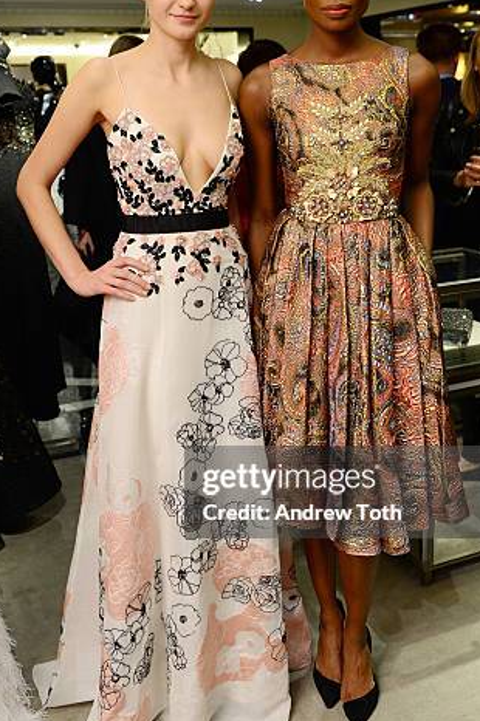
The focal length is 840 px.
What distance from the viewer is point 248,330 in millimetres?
1711

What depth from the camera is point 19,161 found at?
9.34 feet

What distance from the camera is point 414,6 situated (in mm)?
3304

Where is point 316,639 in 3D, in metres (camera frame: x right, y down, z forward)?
(0.20, 0.74, 2.24)

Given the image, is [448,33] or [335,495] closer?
[335,495]

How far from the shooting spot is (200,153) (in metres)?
1.58

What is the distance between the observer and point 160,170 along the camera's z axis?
5.04ft

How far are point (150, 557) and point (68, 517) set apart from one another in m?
1.21

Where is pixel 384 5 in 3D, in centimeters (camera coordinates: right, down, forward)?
(53, -131, 304)

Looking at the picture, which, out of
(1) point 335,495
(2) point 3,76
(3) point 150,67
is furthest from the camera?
(2) point 3,76

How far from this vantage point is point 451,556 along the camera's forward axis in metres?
2.45

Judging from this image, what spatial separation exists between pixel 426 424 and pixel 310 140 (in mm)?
634

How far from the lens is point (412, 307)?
170cm

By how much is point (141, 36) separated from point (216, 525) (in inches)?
67.6

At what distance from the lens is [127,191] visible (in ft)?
5.19

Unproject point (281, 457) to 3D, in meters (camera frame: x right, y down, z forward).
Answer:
(0.09, 0.21, 1.79)

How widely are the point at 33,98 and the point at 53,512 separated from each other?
1.43 meters

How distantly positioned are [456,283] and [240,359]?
2.66 feet

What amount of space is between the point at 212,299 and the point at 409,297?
40cm

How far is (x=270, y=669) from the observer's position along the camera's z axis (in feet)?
6.26

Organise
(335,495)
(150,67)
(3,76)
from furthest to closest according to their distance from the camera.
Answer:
(3,76) > (335,495) > (150,67)

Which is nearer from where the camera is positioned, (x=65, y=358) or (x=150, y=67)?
(x=150, y=67)

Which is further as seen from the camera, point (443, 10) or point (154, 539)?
point (443, 10)
